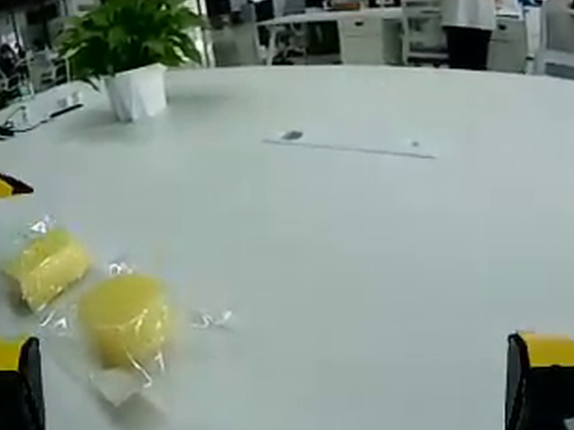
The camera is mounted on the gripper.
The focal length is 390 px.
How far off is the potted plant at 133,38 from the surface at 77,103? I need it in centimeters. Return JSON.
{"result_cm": 56.4}
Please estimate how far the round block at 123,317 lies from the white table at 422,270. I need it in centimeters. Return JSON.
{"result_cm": 25.7}
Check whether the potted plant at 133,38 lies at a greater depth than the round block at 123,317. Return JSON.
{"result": true}
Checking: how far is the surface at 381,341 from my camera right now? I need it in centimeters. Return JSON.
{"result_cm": 28.5}
